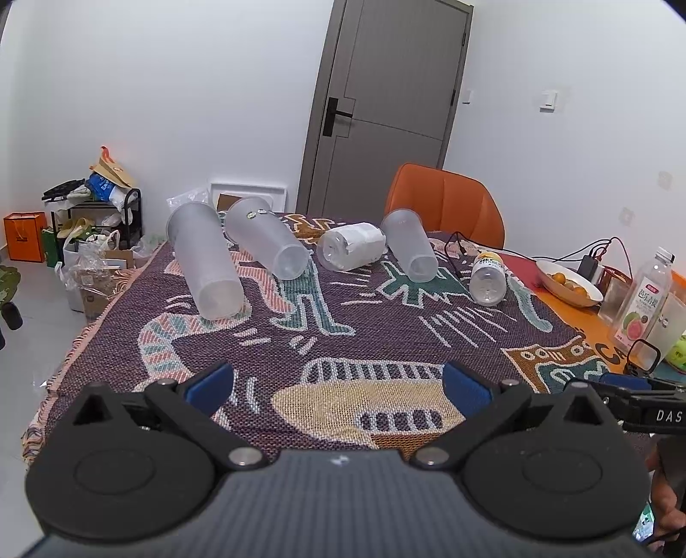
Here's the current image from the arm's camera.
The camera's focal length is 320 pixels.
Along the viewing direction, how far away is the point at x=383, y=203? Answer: 189.1 centimetres
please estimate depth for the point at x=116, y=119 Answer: 133.3 centimetres
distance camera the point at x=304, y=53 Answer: 140.0 centimetres
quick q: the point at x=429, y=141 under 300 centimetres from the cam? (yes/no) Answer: yes
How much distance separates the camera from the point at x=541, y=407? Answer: 7.8 centimetres
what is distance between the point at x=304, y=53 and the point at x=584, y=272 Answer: 167.1 centimetres
